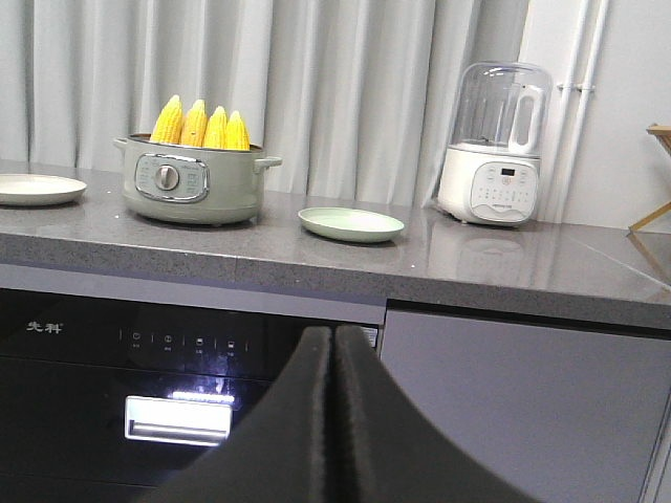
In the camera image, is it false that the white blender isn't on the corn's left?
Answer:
No
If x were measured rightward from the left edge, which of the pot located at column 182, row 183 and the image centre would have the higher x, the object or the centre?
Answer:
The centre
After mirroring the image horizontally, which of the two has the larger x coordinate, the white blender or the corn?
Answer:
The corn
